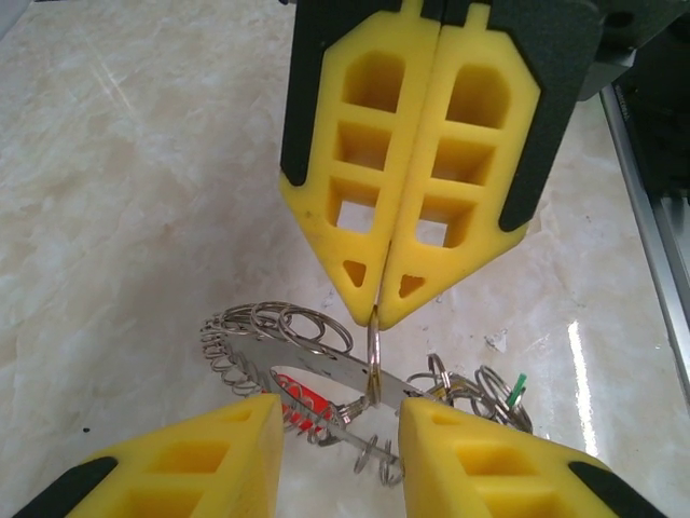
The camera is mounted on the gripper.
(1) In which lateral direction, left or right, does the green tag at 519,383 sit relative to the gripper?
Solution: right
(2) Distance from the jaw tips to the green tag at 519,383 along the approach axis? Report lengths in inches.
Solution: 4.8 in
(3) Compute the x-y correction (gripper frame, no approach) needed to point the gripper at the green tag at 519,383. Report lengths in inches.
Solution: right by 4.1 in, down by 3.9 in
